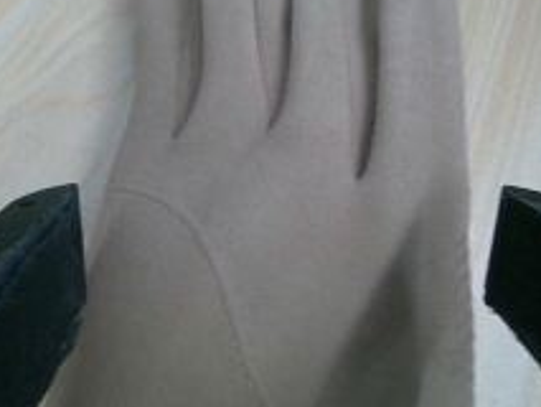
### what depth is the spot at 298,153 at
14.0 centimetres

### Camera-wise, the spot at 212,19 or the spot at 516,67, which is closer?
the spot at 212,19

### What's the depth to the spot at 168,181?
13.3 centimetres

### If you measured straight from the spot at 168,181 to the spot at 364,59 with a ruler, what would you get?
7.3 centimetres

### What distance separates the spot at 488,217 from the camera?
16.7 centimetres

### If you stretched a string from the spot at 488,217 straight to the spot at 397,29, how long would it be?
6.2 centimetres

